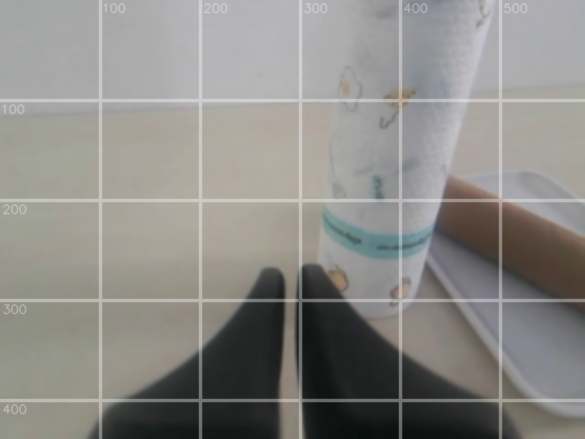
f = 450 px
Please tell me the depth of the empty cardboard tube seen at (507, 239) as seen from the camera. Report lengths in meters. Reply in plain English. Along the camera's viewing axis, the empty cardboard tube seen at (507, 239) is 0.362 m out.
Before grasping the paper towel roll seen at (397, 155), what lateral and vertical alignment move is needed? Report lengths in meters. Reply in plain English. Aligning the claw with the paper towel roll seen at (397, 155) in the gripper frame takes 0.061 m right and 0.003 m up.
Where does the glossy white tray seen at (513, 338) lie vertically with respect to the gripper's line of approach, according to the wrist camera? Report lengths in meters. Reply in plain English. In end-effector coordinates, the vertical delta from the gripper's pointing axis to the glossy white tray seen at (513, 338) is 0.135 m down.
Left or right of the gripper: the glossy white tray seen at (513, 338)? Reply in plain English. Relative to the gripper, the glossy white tray seen at (513, 338) is on the right.
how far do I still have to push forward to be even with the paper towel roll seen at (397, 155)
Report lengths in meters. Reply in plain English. In the pointing direction, the distance still to close between the jaws and the paper towel roll seen at (397, 155) is 0.156 m.
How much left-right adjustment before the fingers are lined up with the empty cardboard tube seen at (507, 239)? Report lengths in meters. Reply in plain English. I need to move sideways to line up with the empty cardboard tube seen at (507, 239), and the move is 0.172 m right.
